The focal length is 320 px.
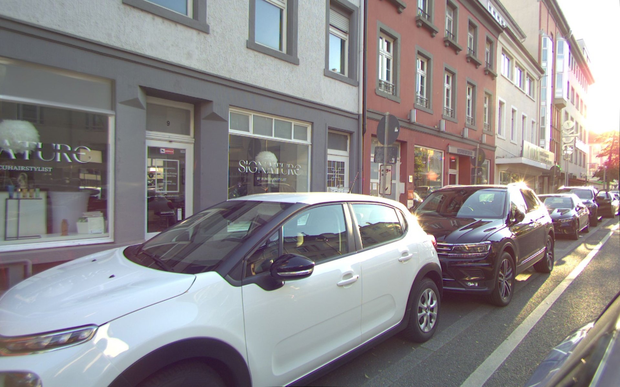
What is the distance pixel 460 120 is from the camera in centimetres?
1417

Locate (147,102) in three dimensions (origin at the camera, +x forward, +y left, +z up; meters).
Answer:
(6.11, 3.01, 1.60)

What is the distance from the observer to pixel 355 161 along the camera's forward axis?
9.27 metres

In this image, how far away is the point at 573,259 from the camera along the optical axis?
7101 millimetres

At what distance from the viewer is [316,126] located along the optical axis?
26.9 feet

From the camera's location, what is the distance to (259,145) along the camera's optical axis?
1050 cm

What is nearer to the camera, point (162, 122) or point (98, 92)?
point (98, 92)

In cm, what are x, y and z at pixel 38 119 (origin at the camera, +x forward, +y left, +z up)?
(794, 663, 168)

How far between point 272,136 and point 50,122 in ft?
19.6

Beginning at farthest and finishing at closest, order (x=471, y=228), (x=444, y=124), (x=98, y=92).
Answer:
(x=444, y=124) → (x=98, y=92) → (x=471, y=228)

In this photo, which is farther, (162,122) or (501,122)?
(501,122)

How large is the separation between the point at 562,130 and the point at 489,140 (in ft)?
63.5

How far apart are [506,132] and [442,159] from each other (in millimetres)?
8147

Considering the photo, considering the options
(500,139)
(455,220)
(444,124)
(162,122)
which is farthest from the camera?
(500,139)

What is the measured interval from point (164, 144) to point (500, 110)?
18.1 metres

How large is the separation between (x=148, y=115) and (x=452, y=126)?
12.0 metres

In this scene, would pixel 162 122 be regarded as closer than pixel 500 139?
Yes

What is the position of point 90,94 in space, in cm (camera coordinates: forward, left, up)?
(502, 338, 143)

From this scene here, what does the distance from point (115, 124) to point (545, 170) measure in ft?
90.3

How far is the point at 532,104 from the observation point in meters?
22.3

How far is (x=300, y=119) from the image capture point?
7.93 meters

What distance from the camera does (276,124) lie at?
7.77 m

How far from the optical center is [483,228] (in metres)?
4.24
